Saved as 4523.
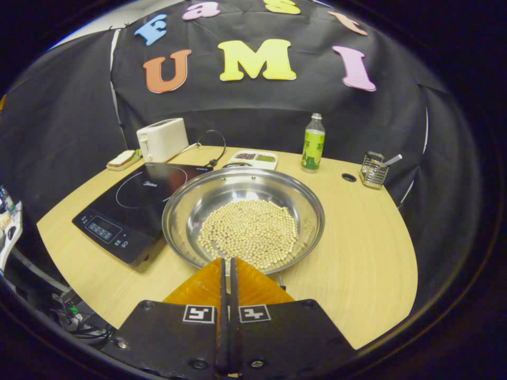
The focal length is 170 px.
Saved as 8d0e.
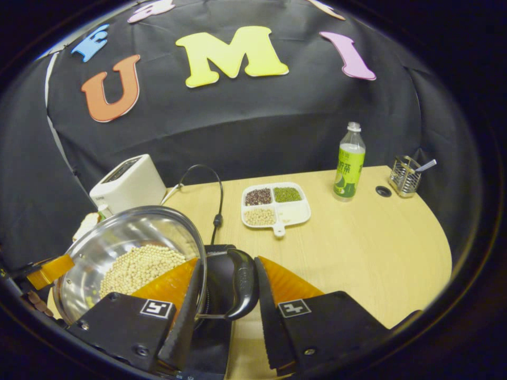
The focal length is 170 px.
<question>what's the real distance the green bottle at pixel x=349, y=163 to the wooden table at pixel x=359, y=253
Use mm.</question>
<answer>216</answer>
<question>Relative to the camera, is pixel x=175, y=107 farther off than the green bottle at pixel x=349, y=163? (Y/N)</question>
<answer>Y</answer>
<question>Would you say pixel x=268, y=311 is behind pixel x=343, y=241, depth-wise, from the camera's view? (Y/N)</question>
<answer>N</answer>
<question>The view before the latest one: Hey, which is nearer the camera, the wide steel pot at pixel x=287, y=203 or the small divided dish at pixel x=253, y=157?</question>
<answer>wide steel pot</answer>
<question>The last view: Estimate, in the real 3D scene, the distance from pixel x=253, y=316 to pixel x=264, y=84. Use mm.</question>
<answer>686</answer>
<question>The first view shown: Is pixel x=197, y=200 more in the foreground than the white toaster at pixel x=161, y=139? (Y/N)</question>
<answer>Y</answer>
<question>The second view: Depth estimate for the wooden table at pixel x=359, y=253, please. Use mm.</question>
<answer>266</answer>
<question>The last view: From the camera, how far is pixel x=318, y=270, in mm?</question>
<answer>257</answer>
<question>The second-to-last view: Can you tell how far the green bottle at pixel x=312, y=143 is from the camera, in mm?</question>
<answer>484</answer>
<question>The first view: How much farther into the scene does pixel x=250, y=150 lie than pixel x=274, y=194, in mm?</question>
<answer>313</answer>
